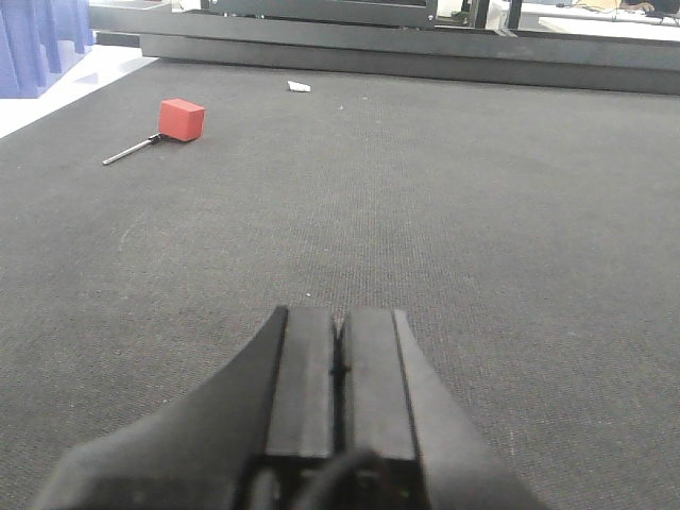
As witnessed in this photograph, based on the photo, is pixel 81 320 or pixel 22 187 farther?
pixel 22 187

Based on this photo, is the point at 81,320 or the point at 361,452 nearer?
the point at 361,452

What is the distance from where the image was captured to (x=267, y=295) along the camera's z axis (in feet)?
1.055

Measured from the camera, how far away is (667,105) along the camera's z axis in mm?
1251

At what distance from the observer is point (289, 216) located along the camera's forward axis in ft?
1.392

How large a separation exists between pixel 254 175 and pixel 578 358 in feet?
1.098

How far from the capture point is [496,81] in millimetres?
1370

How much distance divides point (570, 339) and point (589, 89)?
1272mm

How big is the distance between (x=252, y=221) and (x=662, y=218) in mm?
327

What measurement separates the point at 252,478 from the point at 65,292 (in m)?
0.287

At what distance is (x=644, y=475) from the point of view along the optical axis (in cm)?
28.2

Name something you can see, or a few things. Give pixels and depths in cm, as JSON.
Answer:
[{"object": "white scrap", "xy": [299, 86], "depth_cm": 92.6}, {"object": "small red block", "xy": [182, 119], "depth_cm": 57.3}, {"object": "thin metal rod", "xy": [129, 151], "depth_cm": 47.8}]

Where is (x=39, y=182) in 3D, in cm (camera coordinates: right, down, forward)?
(-24.8, -4.2, 45.5)

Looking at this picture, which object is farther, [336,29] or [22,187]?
[336,29]

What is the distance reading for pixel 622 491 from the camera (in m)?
0.264

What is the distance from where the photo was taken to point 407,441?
7.5 centimetres

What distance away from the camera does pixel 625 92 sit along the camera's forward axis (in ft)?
4.567

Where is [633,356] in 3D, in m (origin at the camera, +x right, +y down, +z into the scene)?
(0.188, 0.077, 0.326)
